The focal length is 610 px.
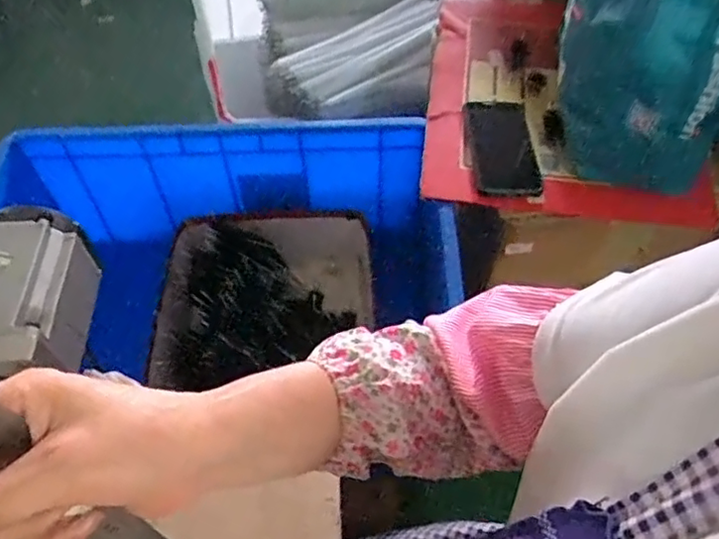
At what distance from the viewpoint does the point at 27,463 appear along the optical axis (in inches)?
9.35

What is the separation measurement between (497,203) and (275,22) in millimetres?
738

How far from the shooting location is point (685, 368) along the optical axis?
249 millimetres

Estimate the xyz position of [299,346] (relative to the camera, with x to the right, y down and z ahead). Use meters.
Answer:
(-0.073, 0.093, 0.741)

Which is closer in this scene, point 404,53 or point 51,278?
point 51,278

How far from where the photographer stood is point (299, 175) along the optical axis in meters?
0.879

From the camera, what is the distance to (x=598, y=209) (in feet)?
2.358

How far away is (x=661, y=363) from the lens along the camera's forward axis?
0.844ft

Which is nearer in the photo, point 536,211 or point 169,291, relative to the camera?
point 536,211

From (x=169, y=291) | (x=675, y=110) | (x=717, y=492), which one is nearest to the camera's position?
(x=717, y=492)

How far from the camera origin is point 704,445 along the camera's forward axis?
0.238 metres

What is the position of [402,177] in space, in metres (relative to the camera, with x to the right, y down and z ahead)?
(0.059, -0.129, 0.864)

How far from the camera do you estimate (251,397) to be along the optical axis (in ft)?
0.995

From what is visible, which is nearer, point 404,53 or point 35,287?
point 35,287

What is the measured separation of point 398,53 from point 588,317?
763 mm

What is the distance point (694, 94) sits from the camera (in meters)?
0.648

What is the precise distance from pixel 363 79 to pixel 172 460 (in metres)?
0.845

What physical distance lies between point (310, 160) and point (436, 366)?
53.5 cm

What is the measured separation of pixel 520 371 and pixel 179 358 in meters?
0.505

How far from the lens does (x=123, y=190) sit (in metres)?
0.934

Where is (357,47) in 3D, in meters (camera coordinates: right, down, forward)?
(-0.004, -0.363, 1.001)

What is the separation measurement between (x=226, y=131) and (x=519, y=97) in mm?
399

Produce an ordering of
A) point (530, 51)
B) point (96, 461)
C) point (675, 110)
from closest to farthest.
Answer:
point (96, 461) → point (675, 110) → point (530, 51)
